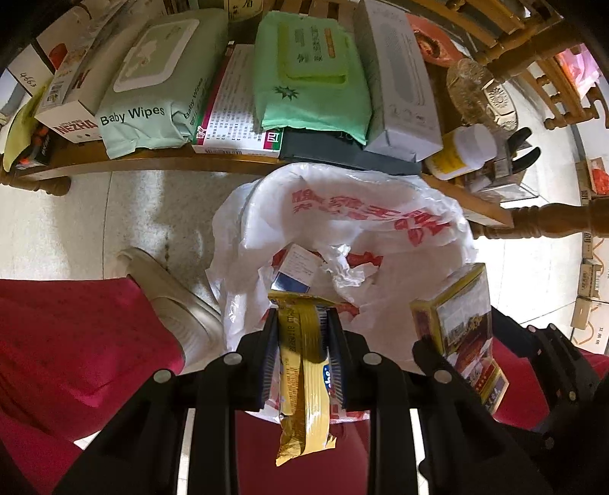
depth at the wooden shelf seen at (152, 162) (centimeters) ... 20.2
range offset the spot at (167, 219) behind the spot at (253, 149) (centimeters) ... 16.7
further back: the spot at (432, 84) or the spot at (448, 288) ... spot at (432, 84)
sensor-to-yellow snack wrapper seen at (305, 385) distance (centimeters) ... 9.8
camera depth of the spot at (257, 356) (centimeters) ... 8.1
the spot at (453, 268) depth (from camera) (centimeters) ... 20.5
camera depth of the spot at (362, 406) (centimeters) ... 6.4
